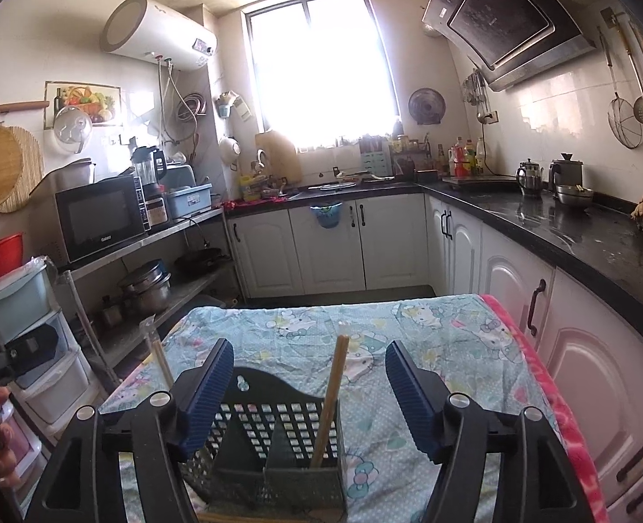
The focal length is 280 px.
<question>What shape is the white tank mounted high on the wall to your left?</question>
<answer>It is a horizontal cylinder with rounded ends.</answer>
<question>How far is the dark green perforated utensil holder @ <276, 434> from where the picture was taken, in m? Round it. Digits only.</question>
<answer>0.2</answer>
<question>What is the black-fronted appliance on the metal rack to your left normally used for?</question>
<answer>Heating food</answer>
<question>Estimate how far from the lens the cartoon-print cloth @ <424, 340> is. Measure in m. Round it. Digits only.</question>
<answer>0.5</answer>
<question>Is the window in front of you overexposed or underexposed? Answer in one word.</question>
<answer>Overexposed</answer>
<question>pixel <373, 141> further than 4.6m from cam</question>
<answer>no</answer>
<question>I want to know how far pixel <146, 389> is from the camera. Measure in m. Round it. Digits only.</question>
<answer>0.4</answer>
